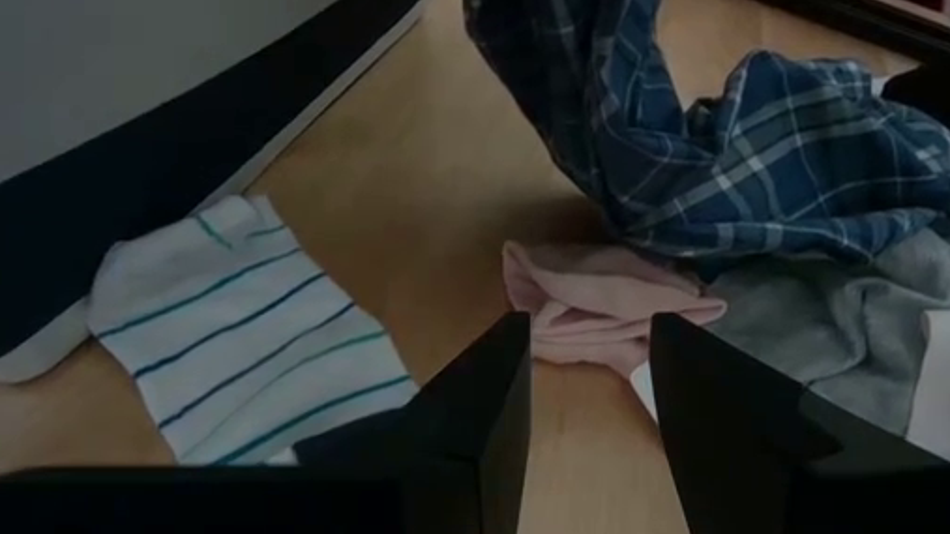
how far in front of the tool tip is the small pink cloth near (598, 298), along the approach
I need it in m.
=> Around 0.133 m to go.
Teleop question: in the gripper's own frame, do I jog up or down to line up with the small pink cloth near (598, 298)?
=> The gripper should go down.
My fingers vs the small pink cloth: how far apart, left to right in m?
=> Something like 0.014 m to the right.
